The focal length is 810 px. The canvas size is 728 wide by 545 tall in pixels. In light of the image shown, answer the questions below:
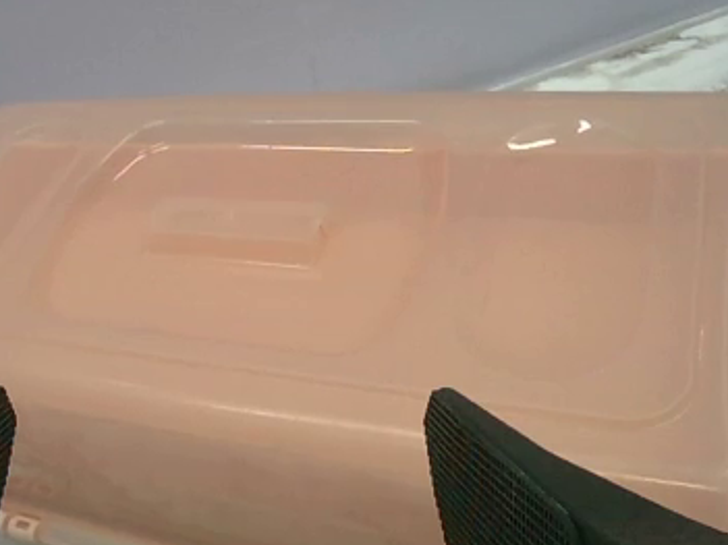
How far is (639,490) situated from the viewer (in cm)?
23.6

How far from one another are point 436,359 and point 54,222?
0.656 ft

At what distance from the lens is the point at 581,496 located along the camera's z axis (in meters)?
0.097

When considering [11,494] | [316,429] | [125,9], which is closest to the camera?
[316,429]

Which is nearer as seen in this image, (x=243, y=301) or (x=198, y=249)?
(x=243, y=301)

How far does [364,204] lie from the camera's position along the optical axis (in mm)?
338

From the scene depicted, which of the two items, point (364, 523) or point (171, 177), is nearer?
point (364, 523)

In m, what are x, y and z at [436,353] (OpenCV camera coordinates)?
(0.024, 0.027, 0.279)

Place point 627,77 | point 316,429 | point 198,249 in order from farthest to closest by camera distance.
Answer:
point 627,77 → point 198,249 → point 316,429

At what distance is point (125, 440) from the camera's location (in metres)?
0.303

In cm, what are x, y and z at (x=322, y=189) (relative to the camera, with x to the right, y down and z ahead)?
(-1.9, -3.5, 35.0)

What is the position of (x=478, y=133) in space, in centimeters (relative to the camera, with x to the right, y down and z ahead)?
(4.6, -5.8, 35.1)

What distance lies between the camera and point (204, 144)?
1.272 ft

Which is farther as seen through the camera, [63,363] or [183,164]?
[183,164]

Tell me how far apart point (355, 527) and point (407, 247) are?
0.106m

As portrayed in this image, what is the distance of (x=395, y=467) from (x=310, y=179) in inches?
5.66

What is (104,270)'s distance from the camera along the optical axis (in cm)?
34.3

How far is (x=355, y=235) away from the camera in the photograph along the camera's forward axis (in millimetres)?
328

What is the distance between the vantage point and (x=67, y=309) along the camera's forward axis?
0.330 metres

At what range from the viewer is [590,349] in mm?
270

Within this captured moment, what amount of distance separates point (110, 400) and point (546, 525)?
238mm

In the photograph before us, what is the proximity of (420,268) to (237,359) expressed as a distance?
2.98 inches

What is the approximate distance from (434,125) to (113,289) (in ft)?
0.509
